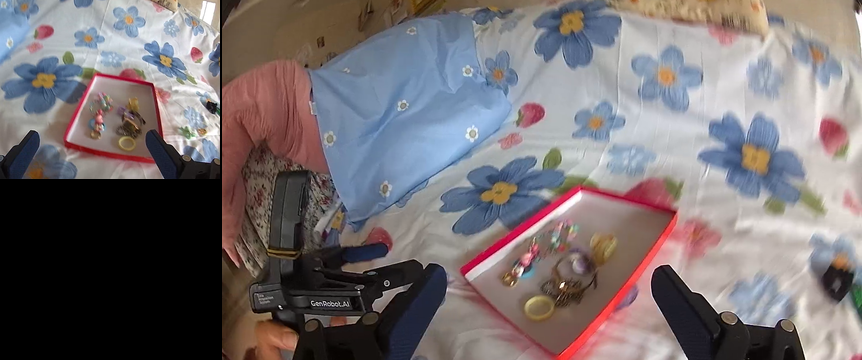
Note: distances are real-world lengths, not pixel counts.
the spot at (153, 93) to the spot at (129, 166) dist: 10.3 in
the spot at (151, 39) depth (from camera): 25.5 in
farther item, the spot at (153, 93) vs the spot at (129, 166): The spot at (153, 93)
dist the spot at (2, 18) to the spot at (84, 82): 21.3 in
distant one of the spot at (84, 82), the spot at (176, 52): The spot at (176, 52)
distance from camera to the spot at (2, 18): 15.5 in
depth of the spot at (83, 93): 15.4 in
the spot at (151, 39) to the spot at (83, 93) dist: 19.5 in
